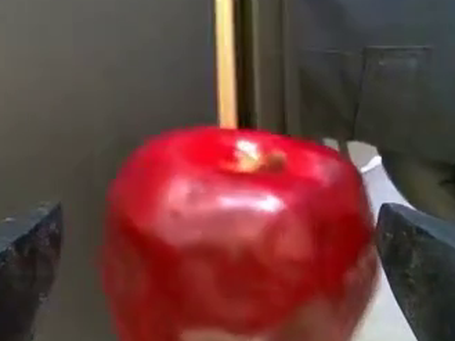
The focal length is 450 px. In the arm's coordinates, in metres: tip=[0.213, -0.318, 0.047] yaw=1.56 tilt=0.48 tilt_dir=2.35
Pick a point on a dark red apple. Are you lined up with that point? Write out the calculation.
Dark red apple: pixel (237, 251)
Spot straight below the gripper: (205, 223)
Gap right in the picture ~ -0.002 m
Gap up in the picture ~ -0.002 m
Picture right, in the arm's axes = (cos(yaw), sin(yaw)) = (cos(1.56), sin(1.56)) = (0.011, 1.000)
Picture up, in the arm's axes = (-sin(yaw), cos(yaw)) = (-1.000, 0.011)
Move = gap right * picture right + gap up * picture up = -0.002 * (0.011, 1.000) + (-0.002) * (-1.000, 0.011) = (0.002, -0.002) m
New position = tip + move = (0.213, -0.318) + (0.002, -0.002) = (0.215, -0.320) m
Length of the move = sqrt(0.002**2 + (-0.002)**2) = 0.003 m
Lined up (within 0.02 m)? 0.003 < 0.02, so yes
